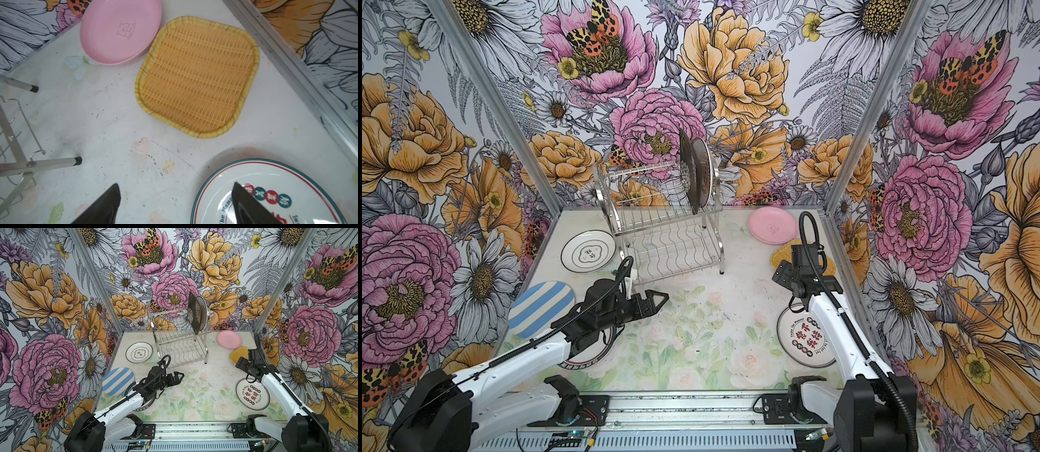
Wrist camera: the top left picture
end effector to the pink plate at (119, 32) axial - 29 centimeters.
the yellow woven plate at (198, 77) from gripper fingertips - 19 centimeters.
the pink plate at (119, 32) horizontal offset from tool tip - Left: 13 centimeters.
